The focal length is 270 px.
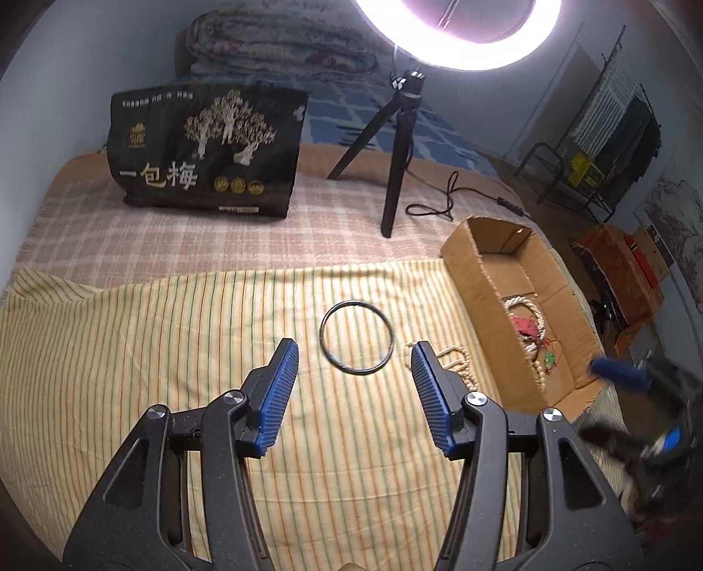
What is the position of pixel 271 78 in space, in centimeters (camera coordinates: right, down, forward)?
(-26.9, -66.1, 69.5)

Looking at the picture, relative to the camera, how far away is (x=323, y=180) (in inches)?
14.66

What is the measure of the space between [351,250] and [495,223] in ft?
0.651

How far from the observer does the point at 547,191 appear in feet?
4.723

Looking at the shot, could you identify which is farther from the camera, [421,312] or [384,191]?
[384,191]

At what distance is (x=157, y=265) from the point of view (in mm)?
221

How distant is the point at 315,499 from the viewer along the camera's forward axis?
150 millimetres

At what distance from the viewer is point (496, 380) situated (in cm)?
24.5

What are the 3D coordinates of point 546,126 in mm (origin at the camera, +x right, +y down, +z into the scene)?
(1596, -1237, 1543)

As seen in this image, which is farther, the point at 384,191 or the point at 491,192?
the point at 491,192

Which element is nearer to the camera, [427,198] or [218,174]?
[218,174]

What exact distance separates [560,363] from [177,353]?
0.446m

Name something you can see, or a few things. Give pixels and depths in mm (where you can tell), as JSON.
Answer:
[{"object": "black ring", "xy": [323, 338]}, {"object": "clothes rack", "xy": [593, 145]}, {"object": "cable", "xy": [450, 210]}, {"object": "black printed bag", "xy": [202, 154], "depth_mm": 228}, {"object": "red watch", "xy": [527, 327], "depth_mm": 227}, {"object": "black tripod", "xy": [398, 176], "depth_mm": 306}]

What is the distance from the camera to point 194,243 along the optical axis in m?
0.249

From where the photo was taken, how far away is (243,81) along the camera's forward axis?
0.632 m

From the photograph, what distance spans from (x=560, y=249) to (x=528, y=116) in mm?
1103

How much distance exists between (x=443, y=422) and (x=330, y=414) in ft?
0.478

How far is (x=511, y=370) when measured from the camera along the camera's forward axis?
0.222 meters
